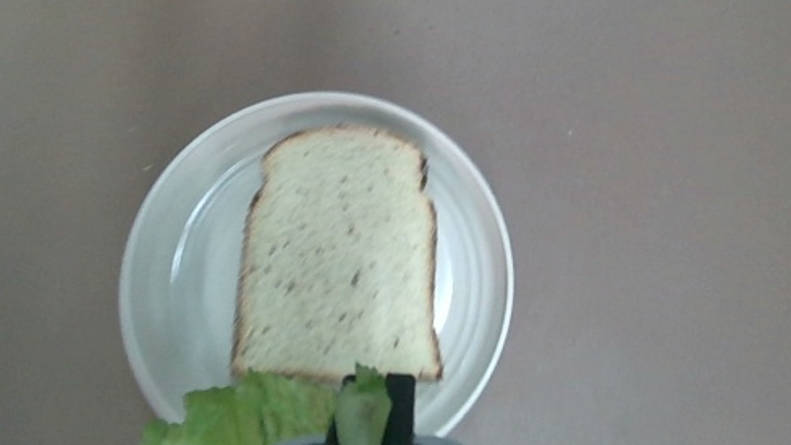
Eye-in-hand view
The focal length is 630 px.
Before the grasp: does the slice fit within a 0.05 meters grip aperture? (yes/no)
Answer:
no
